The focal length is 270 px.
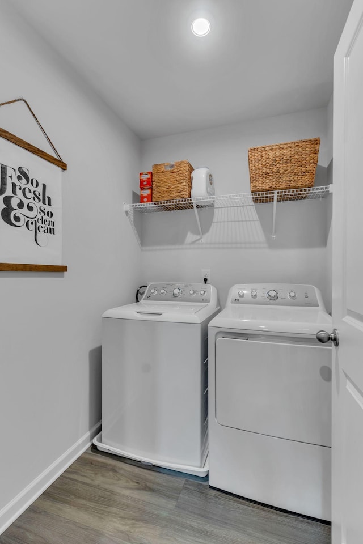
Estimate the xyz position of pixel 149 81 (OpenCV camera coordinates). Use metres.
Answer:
(-0.21, -1.25, 1.78)

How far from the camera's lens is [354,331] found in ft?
2.59

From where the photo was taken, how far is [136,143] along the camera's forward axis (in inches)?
97.7

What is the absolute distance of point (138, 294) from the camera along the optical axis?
241cm

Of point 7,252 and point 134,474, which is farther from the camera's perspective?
point 134,474

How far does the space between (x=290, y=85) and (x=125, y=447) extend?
8.42 ft

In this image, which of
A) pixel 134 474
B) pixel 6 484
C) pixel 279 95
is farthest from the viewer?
pixel 279 95

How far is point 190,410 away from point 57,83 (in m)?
2.00

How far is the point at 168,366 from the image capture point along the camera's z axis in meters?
1.56

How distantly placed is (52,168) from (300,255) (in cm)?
179

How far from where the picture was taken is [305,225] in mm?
2086

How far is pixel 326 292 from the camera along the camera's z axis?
1.94 meters

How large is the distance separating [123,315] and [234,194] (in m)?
1.23

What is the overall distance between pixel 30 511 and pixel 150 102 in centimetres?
254

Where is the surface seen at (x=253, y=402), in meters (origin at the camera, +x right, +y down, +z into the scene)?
(0.36, 0.65, 1.35)

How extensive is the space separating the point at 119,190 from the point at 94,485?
195cm

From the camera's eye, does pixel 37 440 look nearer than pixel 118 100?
Yes

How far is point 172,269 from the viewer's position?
7.98ft

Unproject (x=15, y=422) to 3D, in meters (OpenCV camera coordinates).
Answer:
(-0.79, 0.72, 1.29)

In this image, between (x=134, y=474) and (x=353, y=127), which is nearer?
(x=353, y=127)

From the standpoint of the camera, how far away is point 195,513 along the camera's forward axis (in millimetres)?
1302

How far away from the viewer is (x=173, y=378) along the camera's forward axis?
1.55 metres

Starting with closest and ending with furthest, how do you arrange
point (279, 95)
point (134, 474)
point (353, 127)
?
point (353, 127)
point (134, 474)
point (279, 95)
